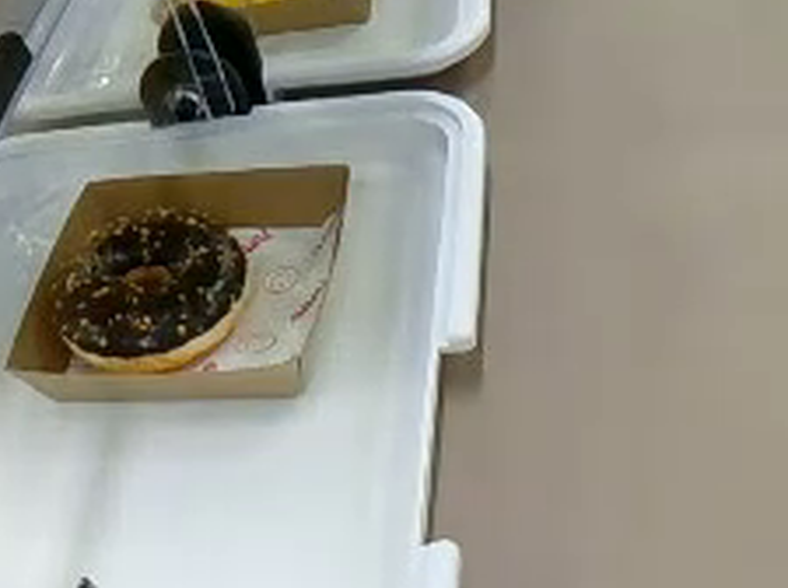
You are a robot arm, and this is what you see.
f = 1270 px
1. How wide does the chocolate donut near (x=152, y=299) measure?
9.0 centimeters.
